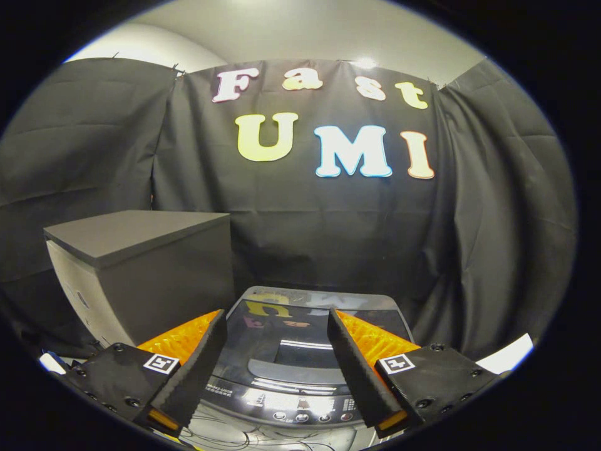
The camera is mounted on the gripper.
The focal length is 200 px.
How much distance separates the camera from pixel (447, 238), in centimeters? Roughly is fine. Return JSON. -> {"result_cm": 86}
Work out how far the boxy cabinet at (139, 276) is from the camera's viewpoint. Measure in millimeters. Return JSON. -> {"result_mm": 194}
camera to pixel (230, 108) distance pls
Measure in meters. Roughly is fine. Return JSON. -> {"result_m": 0.91}
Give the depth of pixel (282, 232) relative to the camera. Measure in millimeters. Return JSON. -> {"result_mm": 957}
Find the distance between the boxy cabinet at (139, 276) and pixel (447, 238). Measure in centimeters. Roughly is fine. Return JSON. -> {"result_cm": 117}
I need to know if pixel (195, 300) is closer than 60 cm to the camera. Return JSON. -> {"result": true}
